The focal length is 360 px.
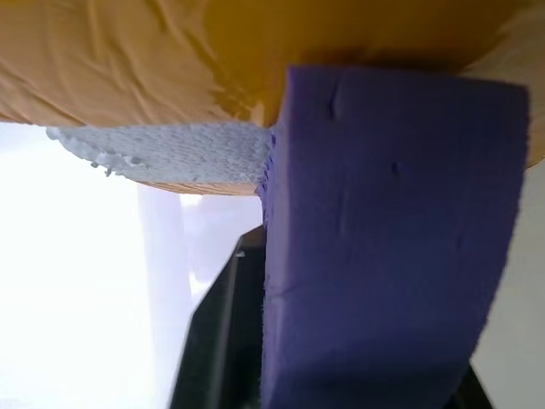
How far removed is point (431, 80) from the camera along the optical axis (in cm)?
4.3

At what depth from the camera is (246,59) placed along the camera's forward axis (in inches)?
1.86

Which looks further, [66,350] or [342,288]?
[66,350]

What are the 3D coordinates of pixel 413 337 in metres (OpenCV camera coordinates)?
(0.020, 0.019, 0.052)

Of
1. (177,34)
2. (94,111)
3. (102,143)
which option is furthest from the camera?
(102,143)

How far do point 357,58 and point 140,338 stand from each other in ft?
1.37

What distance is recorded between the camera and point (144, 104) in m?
0.07

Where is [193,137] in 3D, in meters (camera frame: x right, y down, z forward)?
(-0.017, -0.015, 0.079)

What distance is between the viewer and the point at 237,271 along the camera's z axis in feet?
0.24

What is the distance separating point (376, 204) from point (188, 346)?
0.133 ft

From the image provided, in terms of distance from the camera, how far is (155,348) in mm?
397

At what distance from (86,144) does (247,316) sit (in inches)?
2.50

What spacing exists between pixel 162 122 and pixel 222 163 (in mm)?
27

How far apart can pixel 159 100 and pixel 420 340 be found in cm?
5.8

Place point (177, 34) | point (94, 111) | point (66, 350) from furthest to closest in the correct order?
point (66, 350) > point (94, 111) > point (177, 34)

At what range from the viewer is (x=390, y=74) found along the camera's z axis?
43mm

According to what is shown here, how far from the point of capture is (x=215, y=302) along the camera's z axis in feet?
0.22

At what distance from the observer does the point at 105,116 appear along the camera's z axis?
0.07 m

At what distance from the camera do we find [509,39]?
4.2 centimetres

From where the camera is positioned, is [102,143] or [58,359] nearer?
[102,143]

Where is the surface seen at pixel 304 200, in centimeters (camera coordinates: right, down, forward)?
(0.4, -0.1, 4.6)

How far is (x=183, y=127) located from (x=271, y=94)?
27 millimetres

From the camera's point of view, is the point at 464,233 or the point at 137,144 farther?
the point at 137,144
